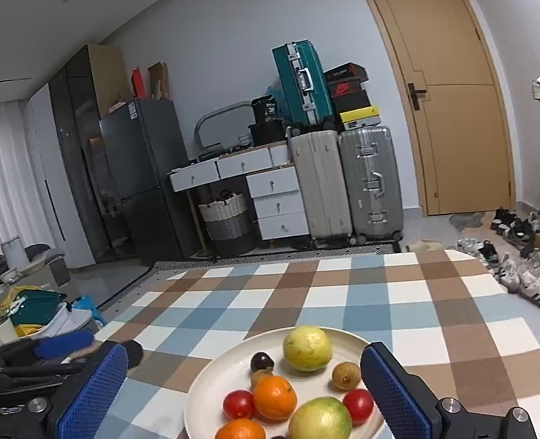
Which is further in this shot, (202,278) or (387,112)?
(387,112)

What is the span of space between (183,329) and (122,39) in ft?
11.371

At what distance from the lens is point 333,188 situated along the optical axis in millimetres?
1977

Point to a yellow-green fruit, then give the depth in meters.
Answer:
[306,347], 0.270 meters

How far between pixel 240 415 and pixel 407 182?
2443 mm

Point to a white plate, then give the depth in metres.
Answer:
(193, 409), 0.231 metres

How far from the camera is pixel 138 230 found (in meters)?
2.535

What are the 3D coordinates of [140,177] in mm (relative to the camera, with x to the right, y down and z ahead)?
(-1135, -407, 2353)

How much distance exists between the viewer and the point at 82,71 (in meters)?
2.342

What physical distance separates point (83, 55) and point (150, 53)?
777 millimetres

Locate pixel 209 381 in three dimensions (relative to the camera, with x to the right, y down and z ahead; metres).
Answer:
(-0.065, 0.176, 0.273)

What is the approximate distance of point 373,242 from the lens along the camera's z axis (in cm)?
194.6

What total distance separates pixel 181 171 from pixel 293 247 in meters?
1.093

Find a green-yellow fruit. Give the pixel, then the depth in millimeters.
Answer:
(319, 428), 165 millimeters

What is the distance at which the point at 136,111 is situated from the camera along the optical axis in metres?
2.173

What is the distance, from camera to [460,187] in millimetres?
2165

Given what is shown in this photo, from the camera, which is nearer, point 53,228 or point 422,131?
point 422,131

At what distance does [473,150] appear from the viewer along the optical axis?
6.663ft

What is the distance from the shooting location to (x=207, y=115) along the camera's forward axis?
2531 mm

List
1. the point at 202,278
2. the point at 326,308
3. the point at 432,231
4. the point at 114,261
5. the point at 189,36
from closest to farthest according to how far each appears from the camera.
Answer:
1. the point at 326,308
2. the point at 202,278
3. the point at 432,231
4. the point at 189,36
5. the point at 114,261
